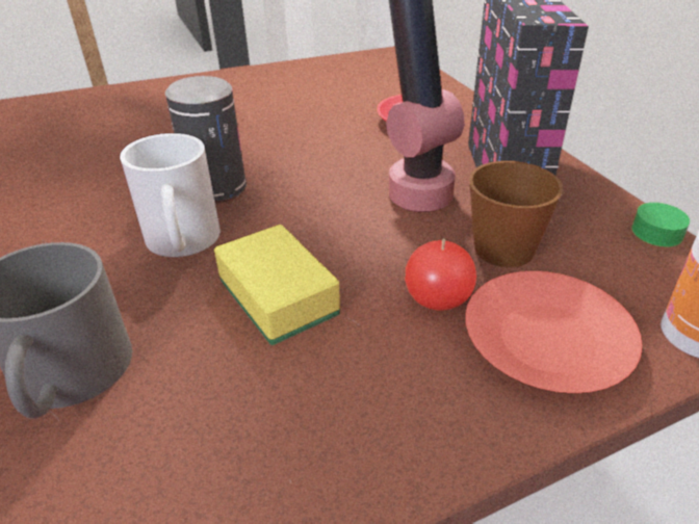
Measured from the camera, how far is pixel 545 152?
0.584m

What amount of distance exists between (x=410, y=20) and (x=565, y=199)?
0.883 ft

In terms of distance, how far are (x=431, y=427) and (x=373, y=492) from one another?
0.211ft

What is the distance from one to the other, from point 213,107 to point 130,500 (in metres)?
0.372

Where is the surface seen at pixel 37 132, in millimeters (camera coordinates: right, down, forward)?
(-411, -172, 808)

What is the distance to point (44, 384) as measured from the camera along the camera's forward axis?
0.427 meters

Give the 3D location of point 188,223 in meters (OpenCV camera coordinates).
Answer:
(-0.151, -0.037, 0.567)

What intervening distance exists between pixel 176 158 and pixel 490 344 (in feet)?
1.175

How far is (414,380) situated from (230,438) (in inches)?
5.58

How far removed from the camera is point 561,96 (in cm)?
54.7

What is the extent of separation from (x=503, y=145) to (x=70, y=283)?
41.1 cm

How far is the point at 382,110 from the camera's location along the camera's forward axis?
81.5 centimetres

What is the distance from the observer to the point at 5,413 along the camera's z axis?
44.1 cm

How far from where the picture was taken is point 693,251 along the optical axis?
440 millimetres

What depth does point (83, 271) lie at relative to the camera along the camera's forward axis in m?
0.468

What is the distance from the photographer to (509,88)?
1.824 feet

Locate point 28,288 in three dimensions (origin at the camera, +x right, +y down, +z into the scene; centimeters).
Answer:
(-24.4, 2.0, 46.7)

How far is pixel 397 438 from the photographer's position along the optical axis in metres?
0.411

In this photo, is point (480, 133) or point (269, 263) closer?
point (269, 263)
